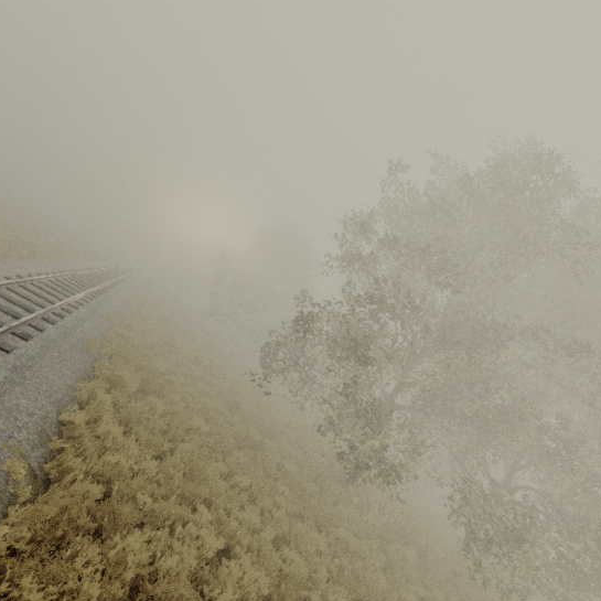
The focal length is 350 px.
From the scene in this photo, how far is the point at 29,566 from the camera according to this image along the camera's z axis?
4102 mm

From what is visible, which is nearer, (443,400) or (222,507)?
(222,507)

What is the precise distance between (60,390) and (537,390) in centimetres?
1749

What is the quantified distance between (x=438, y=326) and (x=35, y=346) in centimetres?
1500

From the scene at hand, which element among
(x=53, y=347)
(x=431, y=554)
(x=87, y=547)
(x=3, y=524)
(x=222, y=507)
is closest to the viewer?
(x=3, y=524)

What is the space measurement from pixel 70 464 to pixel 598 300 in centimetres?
1845

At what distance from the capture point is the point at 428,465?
495 inches

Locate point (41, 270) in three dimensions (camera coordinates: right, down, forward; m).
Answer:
(-12.89, -1.50, 17.05)

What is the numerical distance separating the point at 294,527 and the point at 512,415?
11650mm

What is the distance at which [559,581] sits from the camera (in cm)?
1156

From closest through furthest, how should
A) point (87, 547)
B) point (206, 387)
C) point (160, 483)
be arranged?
point (87, 547)
point (160, 483)
point (206, 387)

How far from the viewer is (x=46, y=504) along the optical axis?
484cm

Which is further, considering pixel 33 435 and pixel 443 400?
pixel 443 400

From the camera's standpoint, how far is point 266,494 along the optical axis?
994 centimetres

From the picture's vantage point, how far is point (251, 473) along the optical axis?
37.0ft

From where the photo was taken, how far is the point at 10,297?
10791 mm

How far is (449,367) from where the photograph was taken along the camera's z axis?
12.0 metres

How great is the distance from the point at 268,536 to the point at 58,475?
4.63 meters

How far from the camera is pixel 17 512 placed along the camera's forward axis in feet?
15.9

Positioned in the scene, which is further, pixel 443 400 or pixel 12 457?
pixel 443 400

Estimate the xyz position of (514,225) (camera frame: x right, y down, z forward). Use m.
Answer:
(7.95, -2.82, 13.33)

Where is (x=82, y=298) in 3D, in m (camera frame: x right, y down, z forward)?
(-10.50, -0.13, 16.60)
